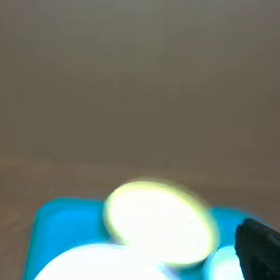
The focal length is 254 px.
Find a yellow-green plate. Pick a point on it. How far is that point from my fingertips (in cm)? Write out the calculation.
Where the fingertips would meet: at (112, 230), depth ≈ 9.5 cm
Yellow-green plate: at (157, 220), depth ≈ 45.1 cm
Ahead = object depth − fingertip depth = 45.1 − 9.5 = 35.6 cm
Right of the fingertips ≈ 7.6 cm
Down from the fingertips ≈ 10.9 cm
Distance = √(ahead² + right² + down²) = √(35.6² + 7.6² + 10.9²) = 38.0 cm
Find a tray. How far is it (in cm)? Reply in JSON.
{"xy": [64, 226], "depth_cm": 40.4}
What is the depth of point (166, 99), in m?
0.65
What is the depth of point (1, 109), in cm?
57.7
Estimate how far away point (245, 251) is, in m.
0.09
